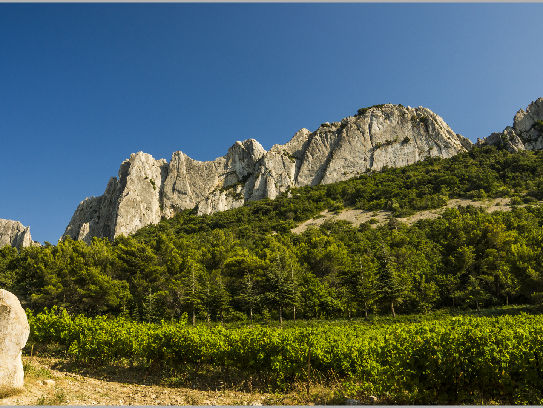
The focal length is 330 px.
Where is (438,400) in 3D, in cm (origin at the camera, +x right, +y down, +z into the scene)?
(262, 308, 514)

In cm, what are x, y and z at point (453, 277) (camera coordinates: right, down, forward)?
(1582, 645, 2855)

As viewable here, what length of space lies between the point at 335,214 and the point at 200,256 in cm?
4198

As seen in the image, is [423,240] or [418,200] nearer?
[423,240]

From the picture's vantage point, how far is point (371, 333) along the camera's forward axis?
1166 cm

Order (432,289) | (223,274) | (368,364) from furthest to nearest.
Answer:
(223,274), (432,289), (368,364)

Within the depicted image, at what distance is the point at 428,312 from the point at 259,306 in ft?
46.7

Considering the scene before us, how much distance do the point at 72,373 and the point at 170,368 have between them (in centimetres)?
339

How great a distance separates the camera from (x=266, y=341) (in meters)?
7.97

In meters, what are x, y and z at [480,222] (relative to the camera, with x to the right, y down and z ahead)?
(20.46, 1.86, 32.12)

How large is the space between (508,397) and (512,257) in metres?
23.4

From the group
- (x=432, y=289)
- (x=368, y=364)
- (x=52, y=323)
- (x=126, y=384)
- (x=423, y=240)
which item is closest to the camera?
(x=368, y=364)

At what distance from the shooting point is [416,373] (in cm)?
504

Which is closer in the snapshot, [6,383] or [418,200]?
[6,383]

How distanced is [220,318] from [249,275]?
4942mm

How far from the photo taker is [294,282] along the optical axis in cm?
2836

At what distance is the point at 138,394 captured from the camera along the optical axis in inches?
310

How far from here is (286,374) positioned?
7626 millimetres

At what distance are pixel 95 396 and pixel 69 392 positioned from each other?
73cm

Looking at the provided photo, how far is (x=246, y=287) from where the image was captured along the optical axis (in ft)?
96.3

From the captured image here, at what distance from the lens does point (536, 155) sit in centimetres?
7903

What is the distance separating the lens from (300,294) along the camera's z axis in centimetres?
2818

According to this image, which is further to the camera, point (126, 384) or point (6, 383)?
point (126, 384)
